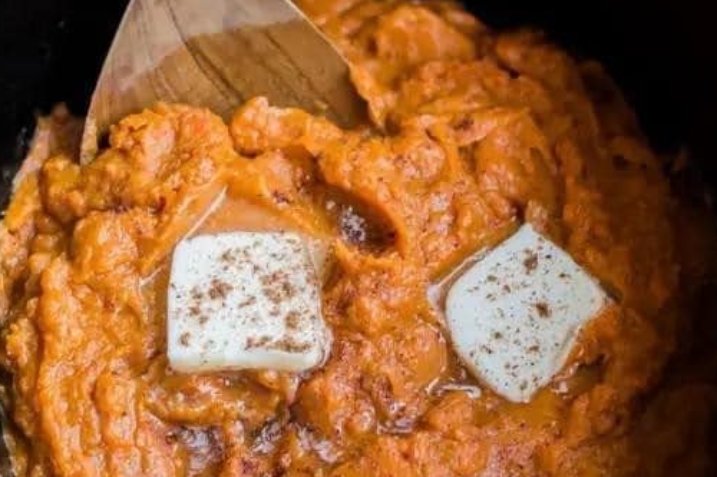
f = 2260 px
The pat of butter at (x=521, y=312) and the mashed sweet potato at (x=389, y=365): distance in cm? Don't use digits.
Three centimetres
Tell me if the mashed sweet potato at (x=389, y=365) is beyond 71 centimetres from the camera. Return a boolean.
False
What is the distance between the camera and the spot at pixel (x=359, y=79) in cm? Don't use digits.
Fifty-four centimetres
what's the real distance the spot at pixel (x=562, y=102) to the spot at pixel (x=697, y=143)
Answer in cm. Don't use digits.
Three centimetres
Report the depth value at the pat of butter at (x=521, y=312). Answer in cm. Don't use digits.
Fifty-one centimetres
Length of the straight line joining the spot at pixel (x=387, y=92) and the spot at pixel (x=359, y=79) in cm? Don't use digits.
One centimetre
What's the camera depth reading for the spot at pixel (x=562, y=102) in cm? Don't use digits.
Fifty-four centimetres
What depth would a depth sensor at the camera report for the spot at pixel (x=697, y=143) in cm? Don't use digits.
Fifty-three centimetres
